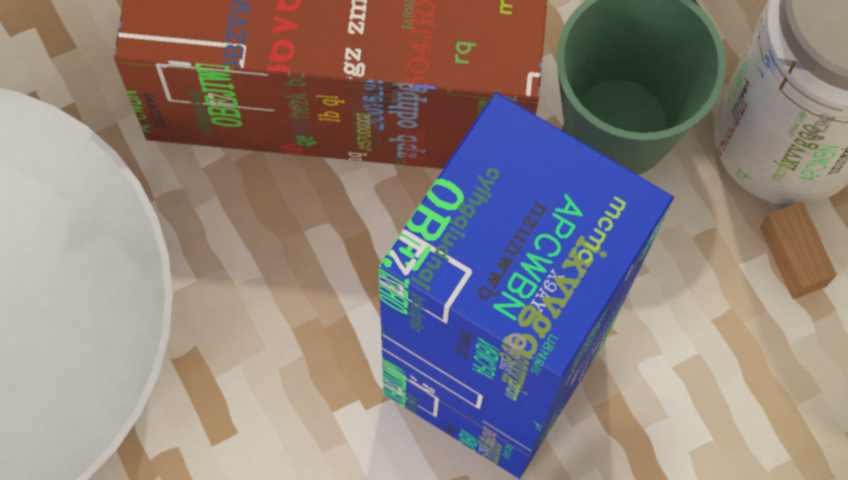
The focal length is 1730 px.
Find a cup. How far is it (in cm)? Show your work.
Location: (637, 76)
Edges: (560, 87), (721, 87)
Apparent size = 721 - 560 = 161 px
Actual size ≈ 6.5 cm
Depth = focal length × actual size / apparent size = 1730 × 6.5 / 161 = 69.8 cm
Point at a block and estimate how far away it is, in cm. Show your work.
Location: (797, 250)
Edges: (779, 210), (816, 290)
Apparent size = √((816 - 779)² + (290 - 210)²) = 88 px
Actual size ≈ 3.8 cm
Depth = focal length × actual size / apparent size = 1730 × 3.8 / 88 = 74.7 cm
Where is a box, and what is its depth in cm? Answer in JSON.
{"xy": [511, 281], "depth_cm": 55.2}
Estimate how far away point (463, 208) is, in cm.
55.9
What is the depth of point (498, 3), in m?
0.692
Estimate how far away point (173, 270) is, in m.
0.755
